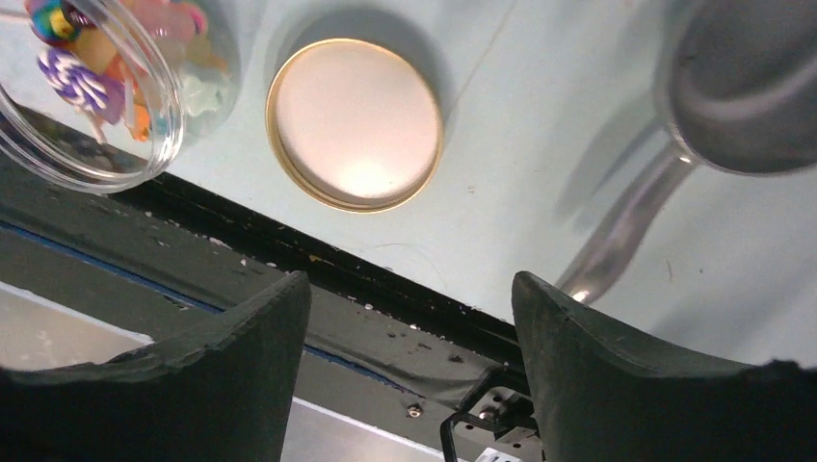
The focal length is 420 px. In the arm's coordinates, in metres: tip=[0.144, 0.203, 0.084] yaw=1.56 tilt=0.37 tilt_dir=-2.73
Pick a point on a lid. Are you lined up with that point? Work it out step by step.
Lid: pixel (353, 111)
Going straight down, the gripper lands at: (435, 185)
Offset right in the image ≈ -0.041 m
Offset up in the image ≈ 0.039 m
Image right, in the arm's axes = (cos(yaw), sin(yaw)) = (cos(1.56), sin(1.56)) = (0.011, 1.000)
Image up, in the arm's axes = (-sin(yaw), cos(yaw)) = (-1.000, 0.011)
Move = offset right × image right + offset up × image up = -0.041 × (0.011, 1.000) + 0.039 × (-1.000, 0.011) = (-0.039, -0.041) m
Goal = tip + move = (0.144, 0.203) + (-0.039, -0.041) = (0.105, 0.162) m
Distance to move = √((-0.039)² + (-0.041)²) = 0.057 m
Lined up (within 0.02 m)? 0.057 ≥ 0.02, so no
